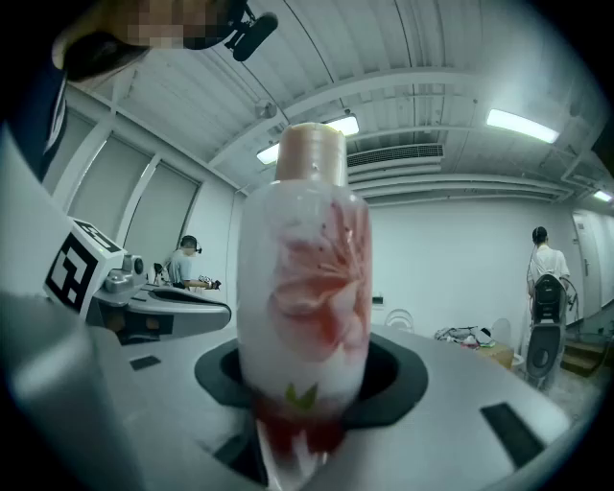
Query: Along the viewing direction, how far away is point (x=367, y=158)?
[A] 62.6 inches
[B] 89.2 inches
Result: A
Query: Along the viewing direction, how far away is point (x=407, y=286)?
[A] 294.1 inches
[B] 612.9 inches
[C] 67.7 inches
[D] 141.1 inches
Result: C
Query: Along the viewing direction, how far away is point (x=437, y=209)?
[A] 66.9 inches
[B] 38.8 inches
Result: A
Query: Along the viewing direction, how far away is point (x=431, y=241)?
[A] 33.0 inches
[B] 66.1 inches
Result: B
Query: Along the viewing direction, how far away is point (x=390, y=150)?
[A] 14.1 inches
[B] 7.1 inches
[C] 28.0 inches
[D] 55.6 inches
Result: D
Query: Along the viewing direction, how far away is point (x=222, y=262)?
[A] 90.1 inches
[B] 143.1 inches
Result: A
